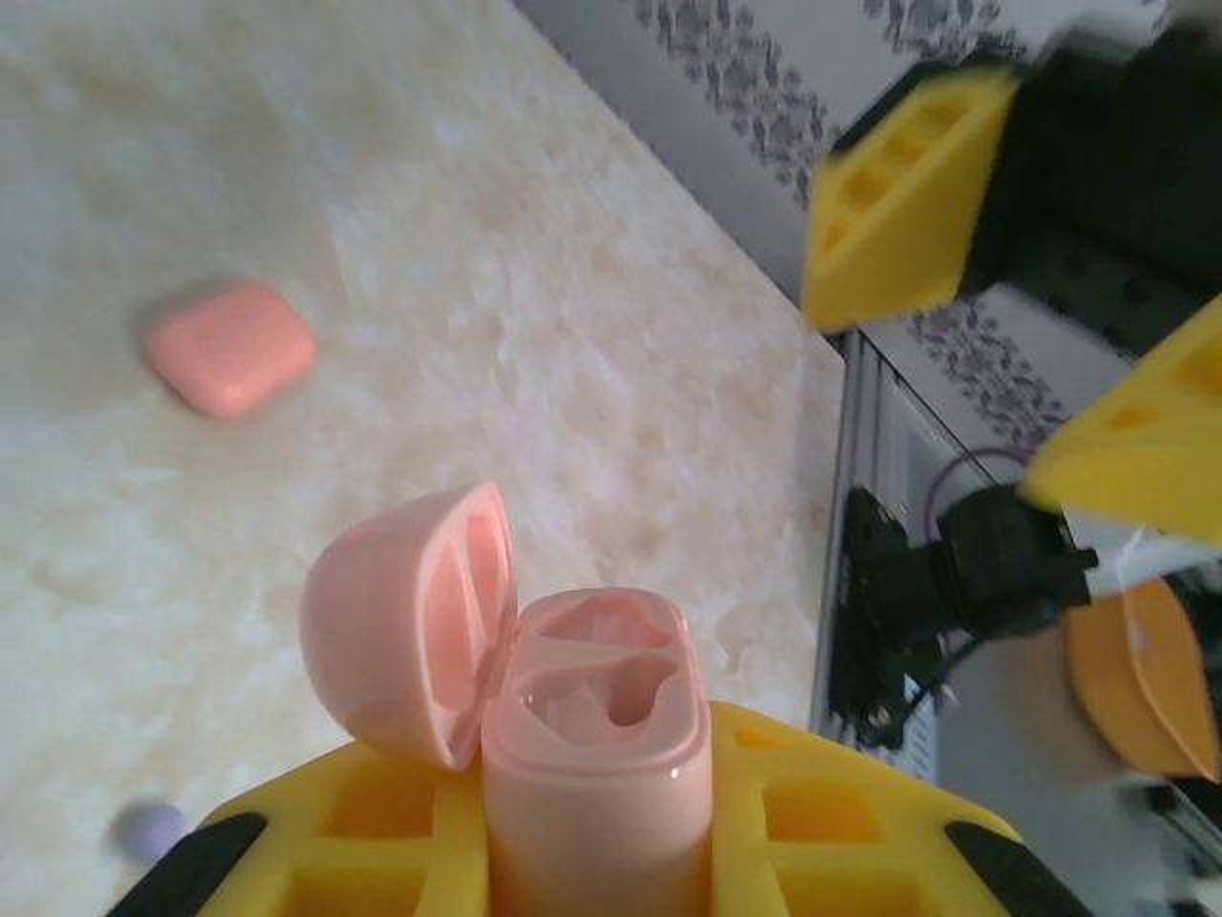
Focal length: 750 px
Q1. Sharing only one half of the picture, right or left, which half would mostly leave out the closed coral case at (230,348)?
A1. right

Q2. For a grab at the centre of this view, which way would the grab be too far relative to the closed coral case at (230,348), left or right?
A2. right

